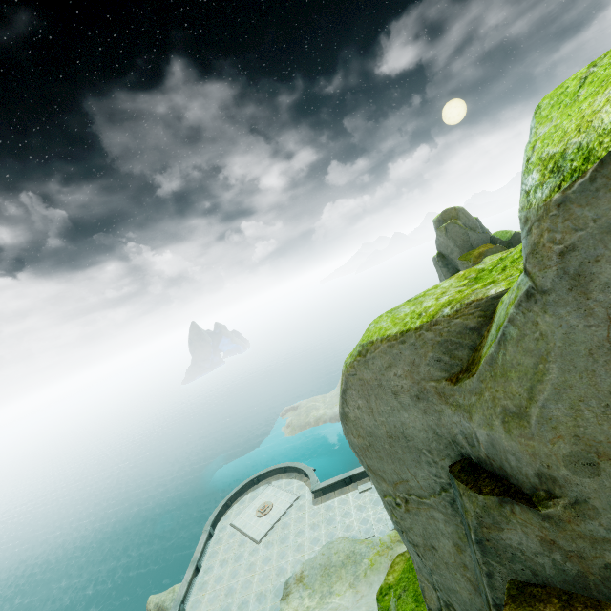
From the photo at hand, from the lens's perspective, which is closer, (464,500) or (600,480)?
(600,480)

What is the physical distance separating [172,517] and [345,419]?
81.5 metres

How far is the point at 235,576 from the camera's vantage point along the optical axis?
84.0 ft

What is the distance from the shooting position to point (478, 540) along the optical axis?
2023 millimetres

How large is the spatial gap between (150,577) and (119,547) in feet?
73.7

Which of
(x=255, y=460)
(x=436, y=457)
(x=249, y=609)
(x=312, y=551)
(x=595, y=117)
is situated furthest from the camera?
(x=255, y=460)

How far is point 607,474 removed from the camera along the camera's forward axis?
1.46 m

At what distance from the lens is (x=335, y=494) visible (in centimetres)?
2980

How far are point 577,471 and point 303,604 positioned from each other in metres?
27.2

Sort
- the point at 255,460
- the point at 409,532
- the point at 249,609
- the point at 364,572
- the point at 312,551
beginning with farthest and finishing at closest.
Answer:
the point at 255,460 > the point at 312,551 > the point at 249,609 > the point at 364,572 > the point at 409,532

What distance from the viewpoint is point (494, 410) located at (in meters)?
1.89

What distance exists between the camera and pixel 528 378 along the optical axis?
1.69 m

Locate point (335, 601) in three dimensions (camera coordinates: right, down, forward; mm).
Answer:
(1913, 18860, 19438)

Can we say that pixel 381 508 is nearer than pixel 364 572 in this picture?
No

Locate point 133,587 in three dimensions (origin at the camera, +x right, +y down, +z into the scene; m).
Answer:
(-31.04, 50.82, 55.03)

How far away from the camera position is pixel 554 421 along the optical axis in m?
1.59

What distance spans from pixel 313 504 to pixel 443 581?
103 ft

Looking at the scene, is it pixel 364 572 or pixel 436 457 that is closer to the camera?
pixel 436 457

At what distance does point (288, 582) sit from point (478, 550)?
92.9 ft

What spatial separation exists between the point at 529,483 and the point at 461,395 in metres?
0.60

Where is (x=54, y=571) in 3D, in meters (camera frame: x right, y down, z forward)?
(-60.75, 64.46, 74.06)

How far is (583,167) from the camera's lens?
1.38 meters

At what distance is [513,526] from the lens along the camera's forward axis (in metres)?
1.81
